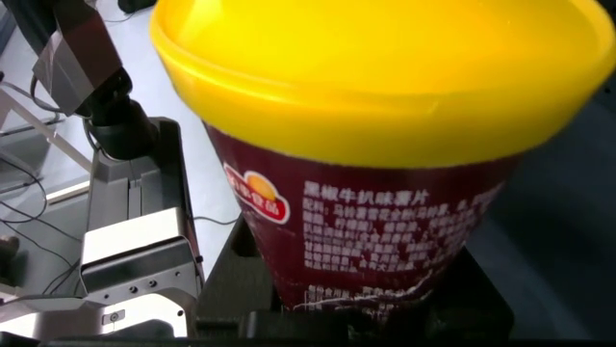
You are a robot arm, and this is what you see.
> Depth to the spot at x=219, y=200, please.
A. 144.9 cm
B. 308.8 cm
A.
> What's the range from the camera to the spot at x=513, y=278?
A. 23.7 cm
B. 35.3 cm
A.
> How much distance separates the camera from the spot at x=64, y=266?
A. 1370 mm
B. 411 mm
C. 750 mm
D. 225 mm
A.
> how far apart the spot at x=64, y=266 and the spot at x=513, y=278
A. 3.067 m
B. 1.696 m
B.
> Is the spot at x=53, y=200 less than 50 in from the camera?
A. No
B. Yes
A.
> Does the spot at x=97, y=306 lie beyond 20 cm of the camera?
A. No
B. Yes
B.
